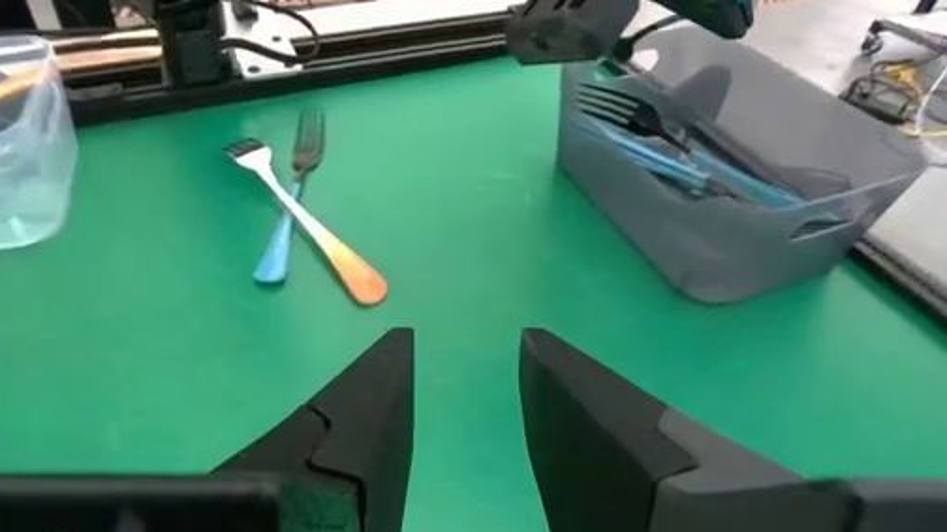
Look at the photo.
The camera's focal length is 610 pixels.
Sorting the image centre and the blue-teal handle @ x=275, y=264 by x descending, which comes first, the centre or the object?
the centre
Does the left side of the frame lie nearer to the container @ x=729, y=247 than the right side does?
no
